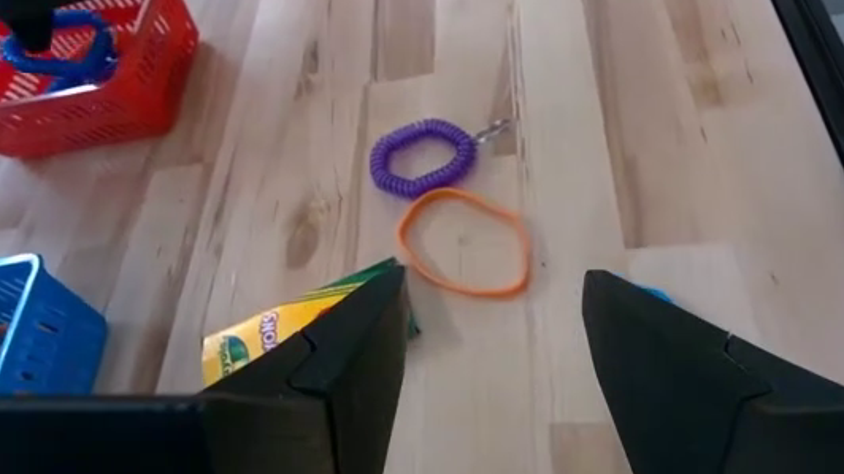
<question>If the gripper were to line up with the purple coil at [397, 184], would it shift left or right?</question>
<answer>Left</answer>
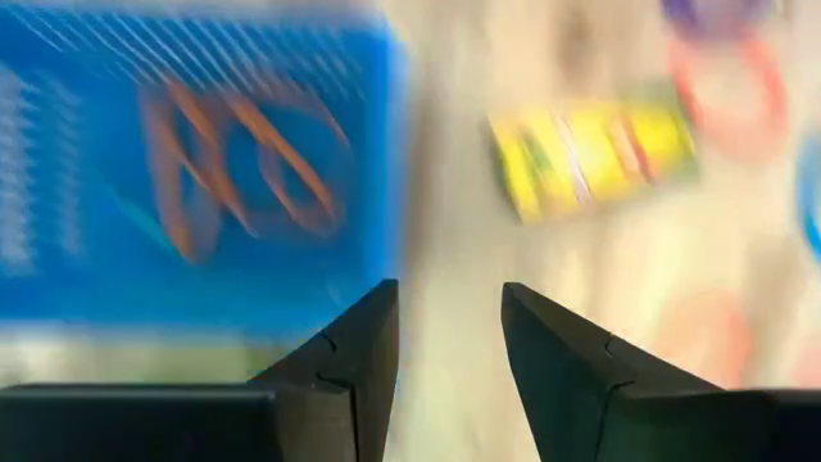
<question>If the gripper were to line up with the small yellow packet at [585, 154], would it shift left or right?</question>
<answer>Right</answer>
